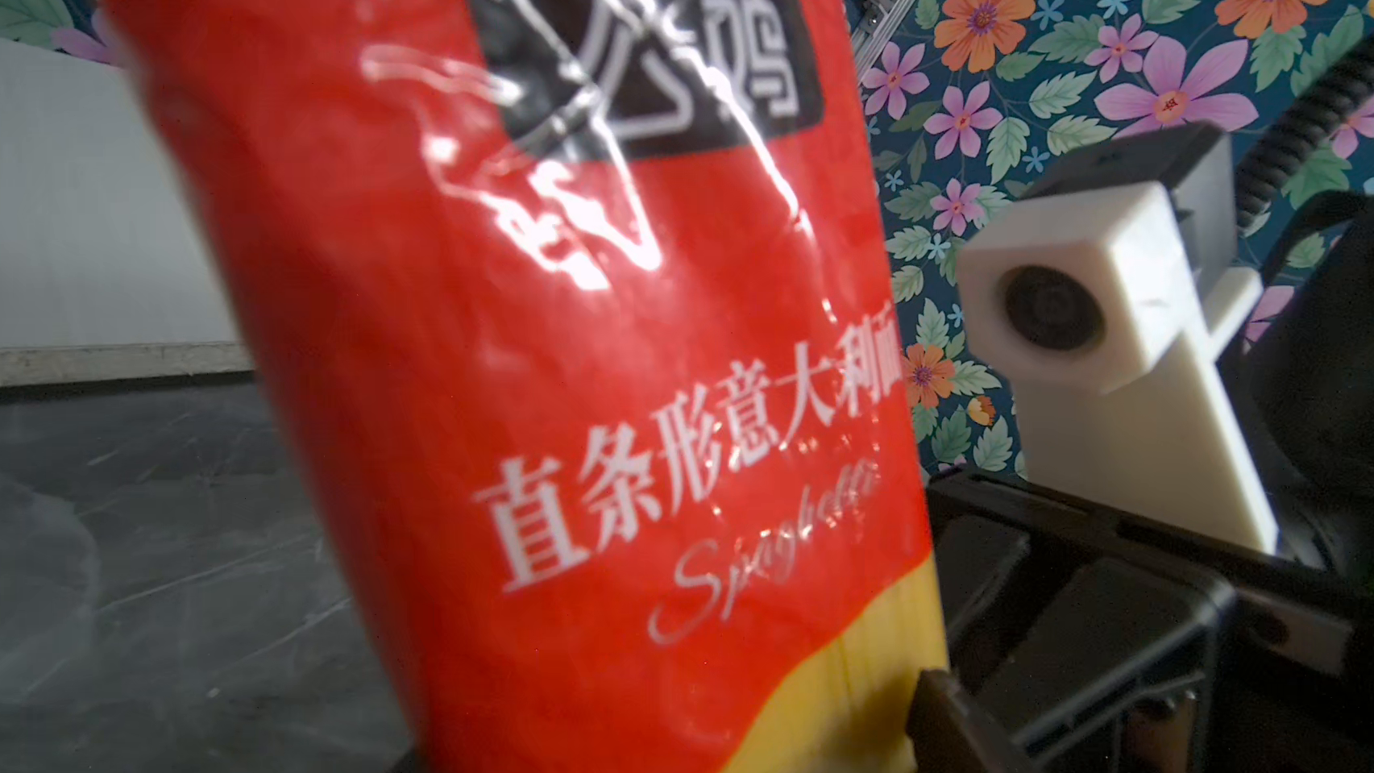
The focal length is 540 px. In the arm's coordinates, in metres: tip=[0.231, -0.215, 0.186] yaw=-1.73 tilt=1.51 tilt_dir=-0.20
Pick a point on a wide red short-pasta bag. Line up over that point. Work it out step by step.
Wide red short-pasta bag: pixel (509, 124)
Where the gripper would land: (713, 707)
Offset right in the image ≈ -0.060 m
Offset up in the image ≈ -0.003 m
Image right, in the arm's axes = (cos(yaw), sin(yaw)) = (cos(-1.73), sin(-1.73)) = (-0.159, -0.987)
Image up, in the arm's axes = (-sin(yaw), cos(yaw)) = (0.987, -0.159)
Move = offset right · image right + offset up · image up = -0.060 · (-0.159, -0.987) + (-0.003) · (0.987, -0.159) = (0.007, 0.060) m
Target = tip + move = (0.231, -0.215) + (0.007, 0.060) = (0.238, -0.155) m
Distance to move = √(0.007² + 0.060²) = 0.060 m
Lined up before the move (within 0.02 m)? 0.060 ≥ 0.02, so no
